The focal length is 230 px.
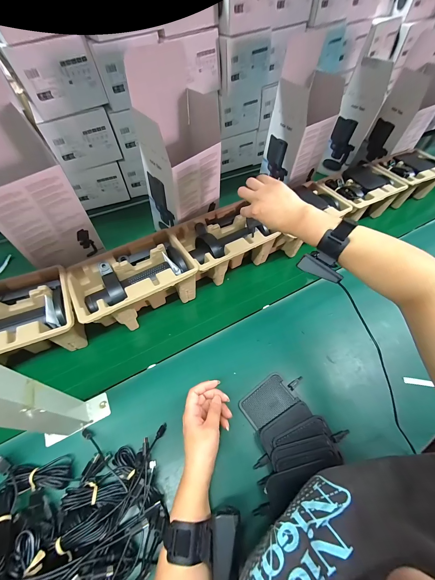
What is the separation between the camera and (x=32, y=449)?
1.196ft

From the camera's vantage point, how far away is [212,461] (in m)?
0.32

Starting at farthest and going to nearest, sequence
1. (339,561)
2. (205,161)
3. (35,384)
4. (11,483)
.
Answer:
(205,161), (11,483), (35,384), (339,561)

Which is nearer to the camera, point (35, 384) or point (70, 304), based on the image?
point (35, 384)

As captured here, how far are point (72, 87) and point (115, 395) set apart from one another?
2.100ft

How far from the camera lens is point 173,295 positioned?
0.54 m

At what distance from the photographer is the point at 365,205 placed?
0.61m

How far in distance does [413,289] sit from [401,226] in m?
0.71

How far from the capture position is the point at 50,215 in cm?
46.6

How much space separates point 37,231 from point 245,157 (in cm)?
70.9

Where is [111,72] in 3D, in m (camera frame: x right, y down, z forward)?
(-0.230, -0.474, 0.507)

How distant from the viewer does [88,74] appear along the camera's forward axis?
50.1cm

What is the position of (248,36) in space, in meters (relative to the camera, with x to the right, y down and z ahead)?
(0.075, -0.627, 0.575)

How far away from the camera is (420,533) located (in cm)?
18.6

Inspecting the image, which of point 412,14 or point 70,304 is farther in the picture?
point 412,14

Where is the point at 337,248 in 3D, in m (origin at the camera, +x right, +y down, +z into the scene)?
(0.176, -0.062, 0.342)

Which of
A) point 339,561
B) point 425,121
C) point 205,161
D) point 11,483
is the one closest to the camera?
point 339,561

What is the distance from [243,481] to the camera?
1.172 feet

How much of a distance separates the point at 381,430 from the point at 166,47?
78.8 centimetres

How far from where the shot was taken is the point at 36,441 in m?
0.37

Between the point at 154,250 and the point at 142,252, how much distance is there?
0.04 metres

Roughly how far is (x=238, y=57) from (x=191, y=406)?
2.665 feet

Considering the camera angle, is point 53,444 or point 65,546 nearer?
point 65,546
